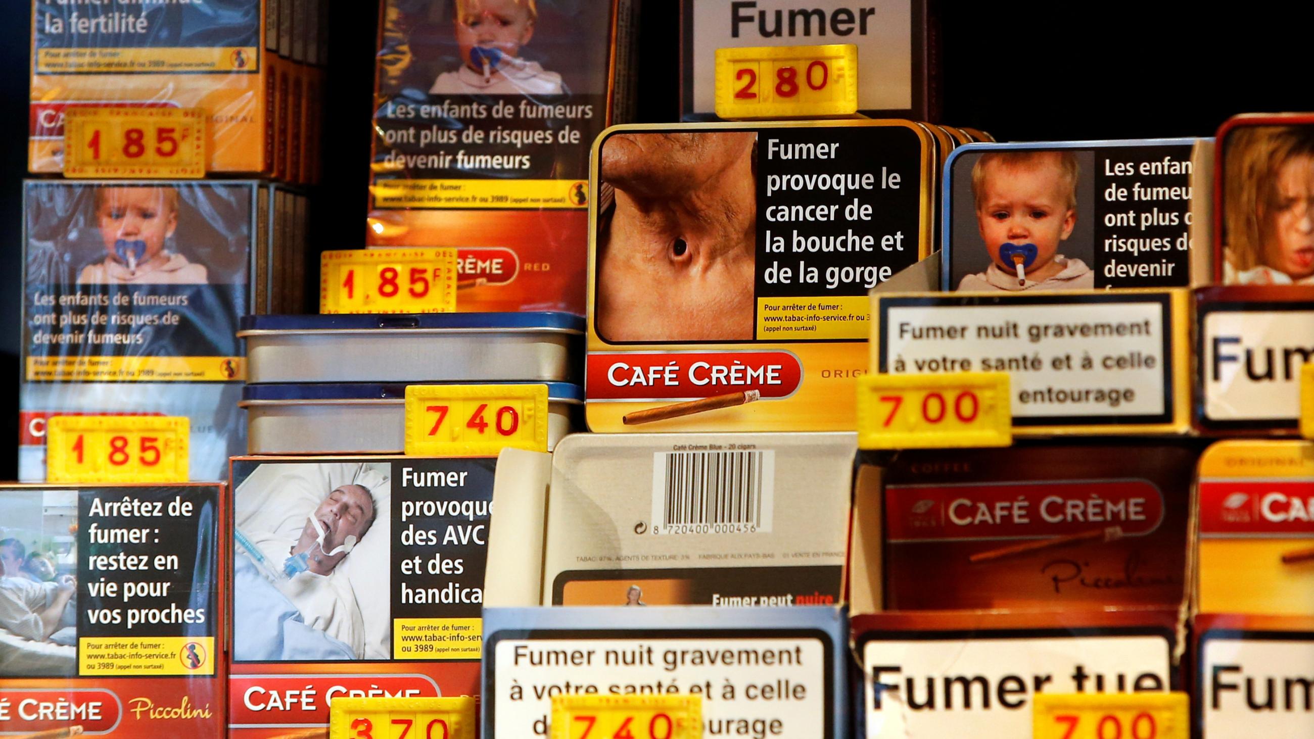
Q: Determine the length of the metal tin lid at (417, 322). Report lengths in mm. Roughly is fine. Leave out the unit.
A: 101
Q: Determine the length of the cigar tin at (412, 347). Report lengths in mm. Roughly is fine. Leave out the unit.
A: 97
